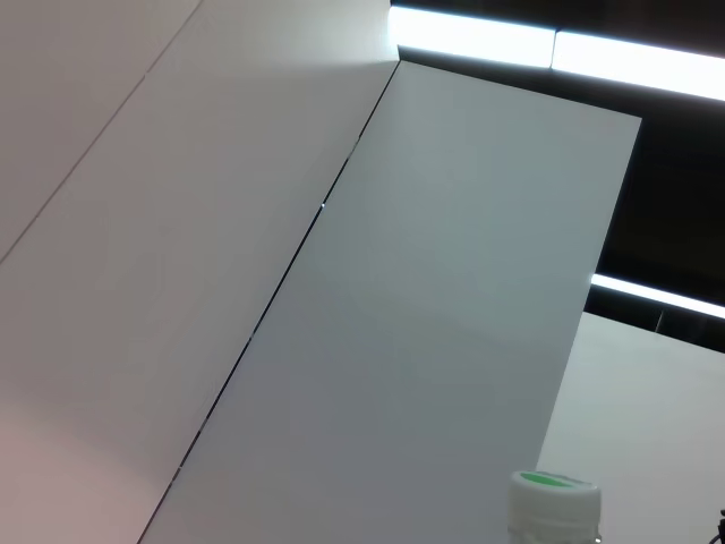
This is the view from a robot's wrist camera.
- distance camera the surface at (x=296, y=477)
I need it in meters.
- 0.837 meters.
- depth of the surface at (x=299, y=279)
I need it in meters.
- 0.983 meters.
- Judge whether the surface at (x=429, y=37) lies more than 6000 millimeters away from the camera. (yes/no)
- No.
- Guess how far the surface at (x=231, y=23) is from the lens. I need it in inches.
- 28.4 inches.
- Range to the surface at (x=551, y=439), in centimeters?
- 292.8 centimeters.
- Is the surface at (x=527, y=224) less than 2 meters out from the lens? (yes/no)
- Yes.
